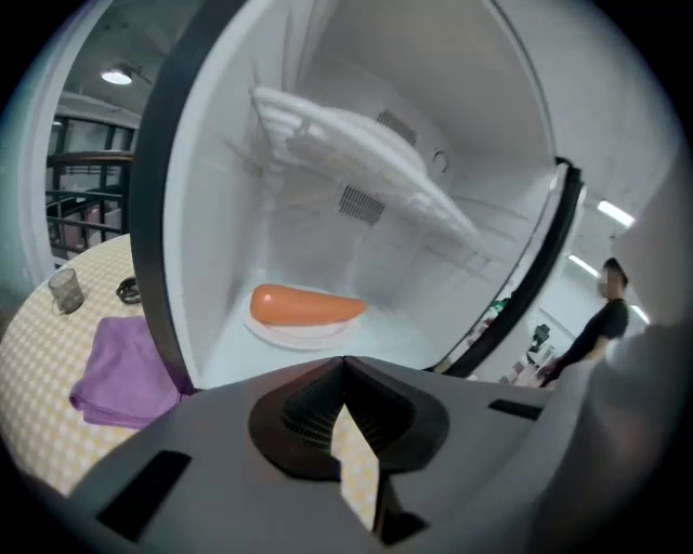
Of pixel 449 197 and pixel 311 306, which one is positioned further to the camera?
pixel 449 197

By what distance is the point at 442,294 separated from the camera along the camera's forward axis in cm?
29.2

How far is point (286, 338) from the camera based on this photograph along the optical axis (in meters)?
0.180

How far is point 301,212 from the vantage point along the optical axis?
9.53 inches

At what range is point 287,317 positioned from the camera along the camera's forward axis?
190 millimetres

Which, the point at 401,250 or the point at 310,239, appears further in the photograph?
the point at 401,250

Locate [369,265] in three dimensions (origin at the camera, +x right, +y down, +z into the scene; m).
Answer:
(0.051, -0.021, 0.336)

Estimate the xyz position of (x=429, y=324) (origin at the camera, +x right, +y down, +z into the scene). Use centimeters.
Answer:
(16.9, 9.7, 30.1)

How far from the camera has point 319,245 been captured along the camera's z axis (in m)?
0.279

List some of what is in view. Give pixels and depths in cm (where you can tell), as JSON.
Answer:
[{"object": "plate", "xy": [293, 333], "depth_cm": 19.1}, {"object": "small glass", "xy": [65, 290]}, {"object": "long orange food", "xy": [305, 305], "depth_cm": 20.3}, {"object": "dark ring", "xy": [129, 289]}, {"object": "purple cloth", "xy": [122, 371]}]

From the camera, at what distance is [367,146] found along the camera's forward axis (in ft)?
0.275

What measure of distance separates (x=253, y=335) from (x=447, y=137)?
0.448 m

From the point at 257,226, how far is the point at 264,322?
0.459ft

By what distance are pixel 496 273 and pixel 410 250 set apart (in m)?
0.181

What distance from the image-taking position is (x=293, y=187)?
220 mm

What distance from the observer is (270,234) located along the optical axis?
237mm

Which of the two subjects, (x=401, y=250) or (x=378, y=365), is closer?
(x=378, y=365)

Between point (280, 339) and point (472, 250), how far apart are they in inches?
13.18
